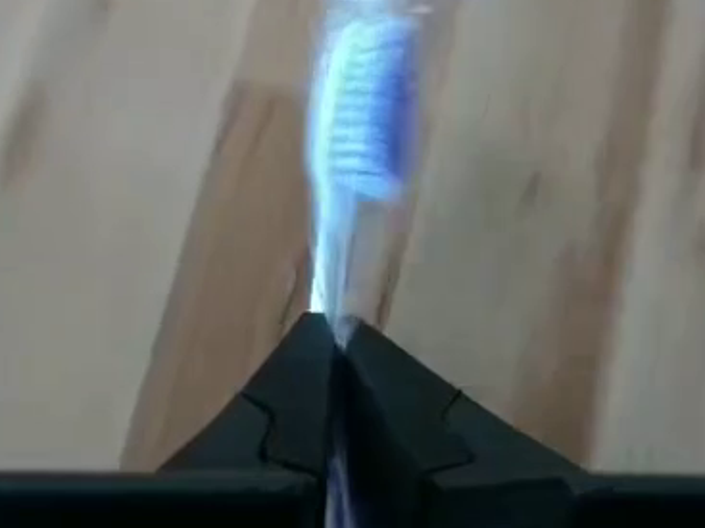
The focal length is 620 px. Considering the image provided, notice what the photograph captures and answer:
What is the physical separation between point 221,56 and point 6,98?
4.7 cm

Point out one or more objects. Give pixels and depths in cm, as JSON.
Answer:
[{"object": "slim toothbrush", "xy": [360, 95], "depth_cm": 13.1}]

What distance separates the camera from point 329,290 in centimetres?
12.6

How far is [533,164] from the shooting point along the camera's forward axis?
135 millimetres

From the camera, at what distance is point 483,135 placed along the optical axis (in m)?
0.14

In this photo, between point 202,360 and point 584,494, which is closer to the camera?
point 584,494

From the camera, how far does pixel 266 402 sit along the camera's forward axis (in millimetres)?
72

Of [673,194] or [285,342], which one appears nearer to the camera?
[285,342]

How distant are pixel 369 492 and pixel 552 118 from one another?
9.1 cm

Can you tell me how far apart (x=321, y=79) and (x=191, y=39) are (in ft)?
0.10

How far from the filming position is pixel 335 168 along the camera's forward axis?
0.13 m

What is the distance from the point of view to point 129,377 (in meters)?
0.12

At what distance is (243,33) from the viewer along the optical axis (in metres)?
0.13

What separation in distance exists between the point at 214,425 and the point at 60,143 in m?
0.09

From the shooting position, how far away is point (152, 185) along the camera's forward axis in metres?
0.12

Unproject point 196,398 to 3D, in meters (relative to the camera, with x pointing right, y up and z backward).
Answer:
(-0.031, -0.026, -0.120)

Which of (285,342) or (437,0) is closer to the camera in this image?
(285,342)

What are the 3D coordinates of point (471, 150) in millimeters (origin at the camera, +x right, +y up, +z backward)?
(24, 24, -134)
